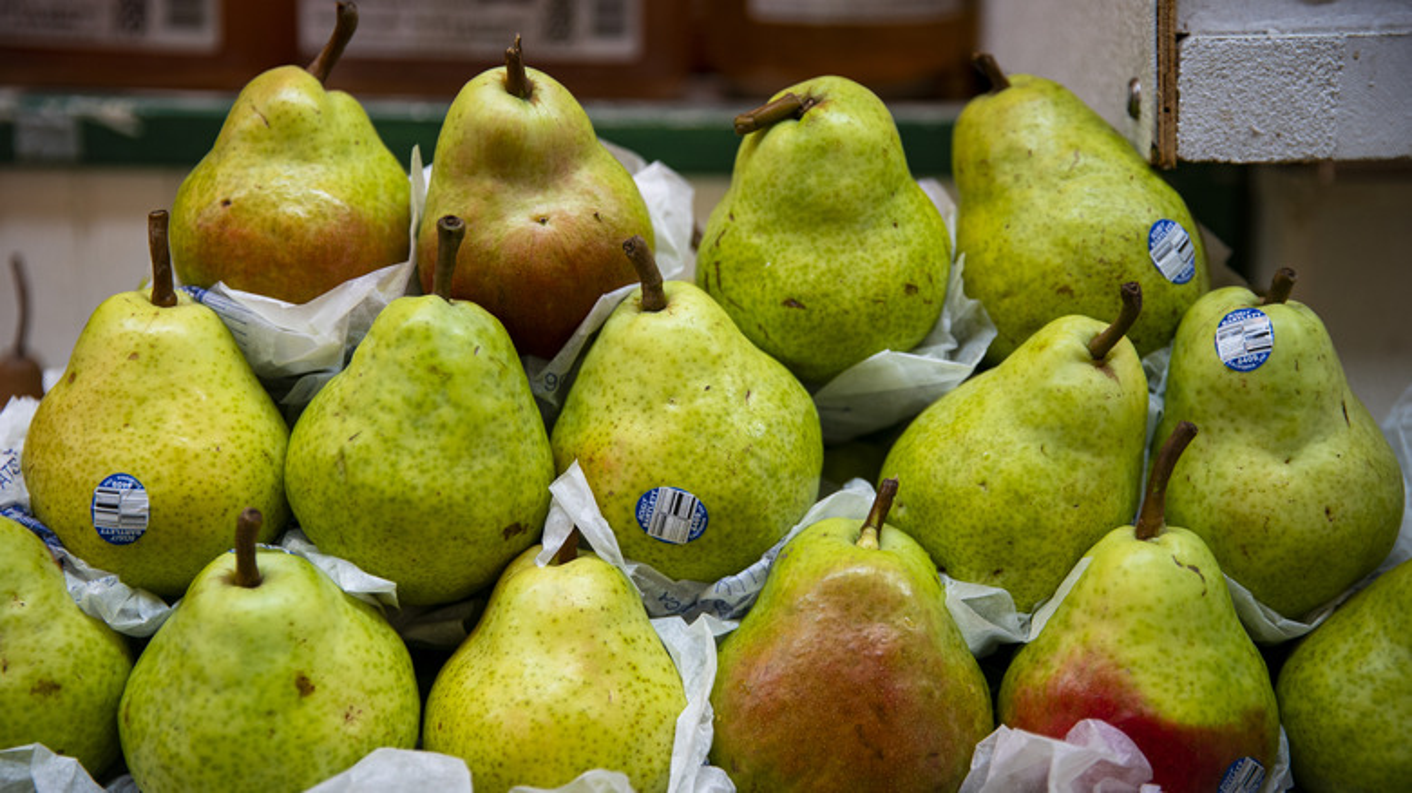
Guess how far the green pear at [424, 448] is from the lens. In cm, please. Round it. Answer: I'd estimate 49 centimeters.
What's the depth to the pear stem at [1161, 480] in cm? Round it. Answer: 49 centimeters from the camera.
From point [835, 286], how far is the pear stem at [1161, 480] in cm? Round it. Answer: roughly 12 centimeters
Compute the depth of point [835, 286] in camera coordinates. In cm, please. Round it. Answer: It's about 55 centimeters away.
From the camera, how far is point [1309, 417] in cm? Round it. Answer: Estimated at 51 centimeters.
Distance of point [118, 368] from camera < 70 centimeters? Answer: yep
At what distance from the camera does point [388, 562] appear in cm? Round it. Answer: It's roughly 49 centimeters from the lens.
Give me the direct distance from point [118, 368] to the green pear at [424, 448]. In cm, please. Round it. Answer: I'd say 9 centimeters.
